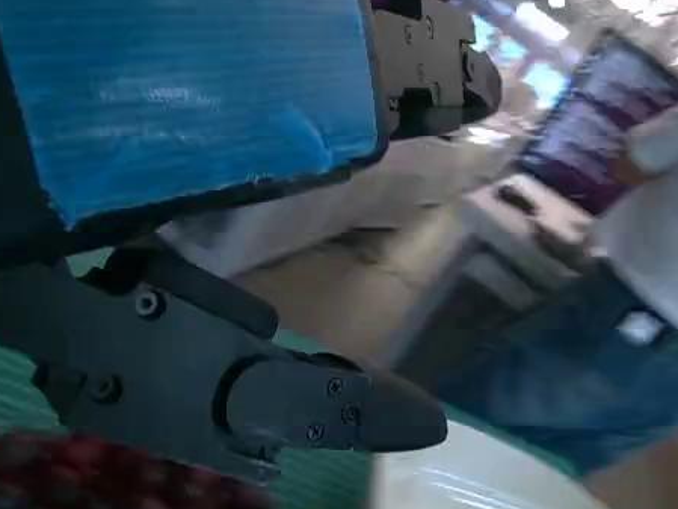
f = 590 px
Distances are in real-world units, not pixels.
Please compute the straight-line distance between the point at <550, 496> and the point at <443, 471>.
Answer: About 3.5 inches
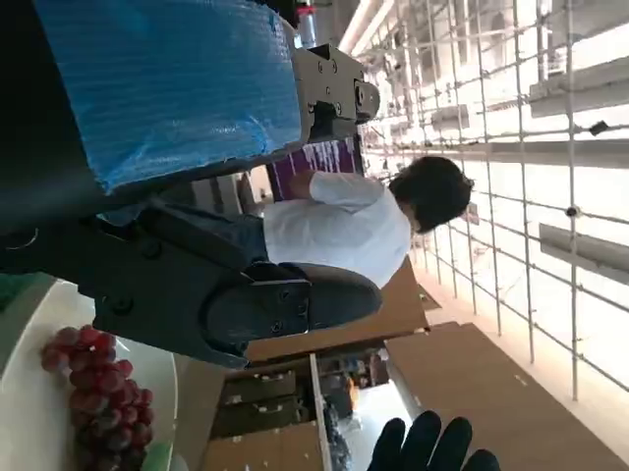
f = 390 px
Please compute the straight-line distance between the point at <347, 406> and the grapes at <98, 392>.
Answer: About 139.4 inches
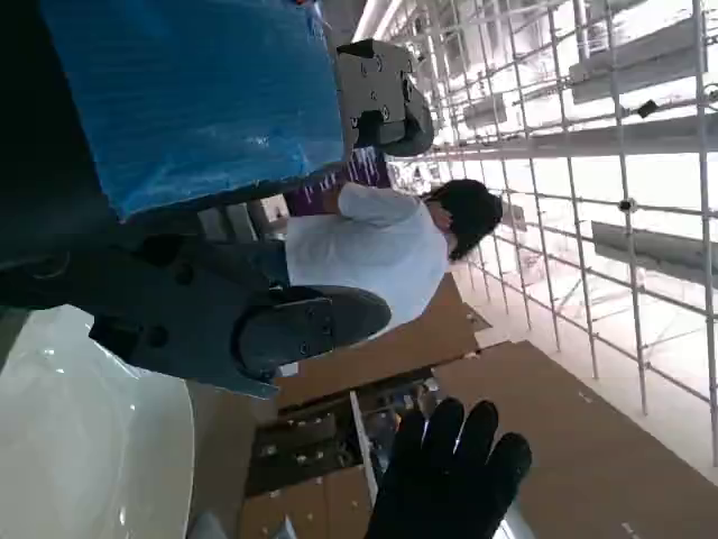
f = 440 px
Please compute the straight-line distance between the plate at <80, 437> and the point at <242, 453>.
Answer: About 116.2 inches
